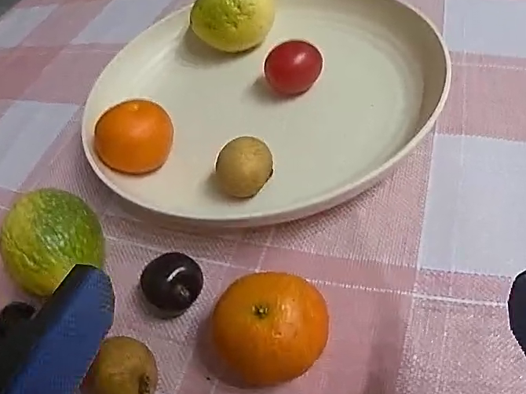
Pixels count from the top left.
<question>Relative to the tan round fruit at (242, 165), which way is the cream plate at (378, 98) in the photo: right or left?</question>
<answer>Right</answer>
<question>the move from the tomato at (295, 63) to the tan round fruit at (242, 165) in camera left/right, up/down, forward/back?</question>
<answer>Left by 0.021 m, down by 0.052 m, back by 0.048 m</answer>
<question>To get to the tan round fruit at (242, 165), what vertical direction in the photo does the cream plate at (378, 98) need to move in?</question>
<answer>Down</answer>
